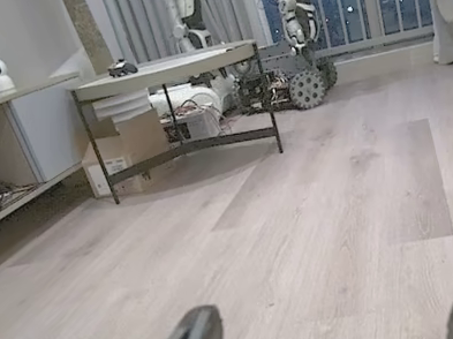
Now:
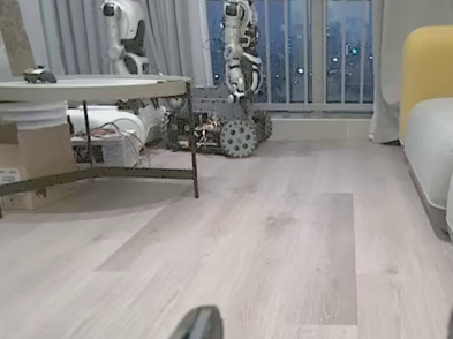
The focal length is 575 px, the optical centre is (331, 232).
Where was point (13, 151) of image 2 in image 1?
[116, 142]
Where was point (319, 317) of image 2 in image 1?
[418, 234]
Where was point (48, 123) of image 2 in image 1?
[137, 112]
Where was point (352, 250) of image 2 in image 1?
[438, 170]
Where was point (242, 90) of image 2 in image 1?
[303, 41]
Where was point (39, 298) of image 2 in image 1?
[172, 260]
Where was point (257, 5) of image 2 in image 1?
out of view
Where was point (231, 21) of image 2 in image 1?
out of view
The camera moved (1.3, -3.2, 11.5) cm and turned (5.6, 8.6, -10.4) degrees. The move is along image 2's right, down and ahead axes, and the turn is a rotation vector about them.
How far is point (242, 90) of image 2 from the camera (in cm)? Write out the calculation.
Match in image 1: (303, 41)
Lens distortion: small
With the camera's turn undone = (303, 41) rotated by (-5.6, -8.6, 10.4) degrees = (247, 90)
Shift in x = 247 - 242 = 5 px, too small to triangulate
Depth ≈ 309.0 cm
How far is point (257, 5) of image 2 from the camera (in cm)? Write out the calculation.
Match in image 1: out of view, so can't triangulate
Depth ≈ 353.3 cm
